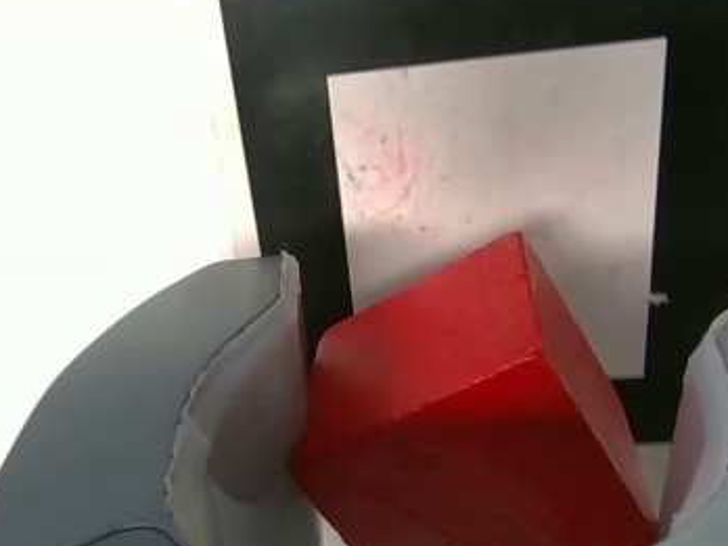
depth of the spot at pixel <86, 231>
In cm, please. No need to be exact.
17 centimetres

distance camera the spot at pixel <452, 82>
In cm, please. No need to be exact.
16 centimetres

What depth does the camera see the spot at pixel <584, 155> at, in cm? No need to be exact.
16 centimetres

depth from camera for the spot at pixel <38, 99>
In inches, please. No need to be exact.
6 inches

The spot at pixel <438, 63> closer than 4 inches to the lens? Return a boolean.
False

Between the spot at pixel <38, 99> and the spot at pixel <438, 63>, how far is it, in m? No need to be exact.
0.08 metres

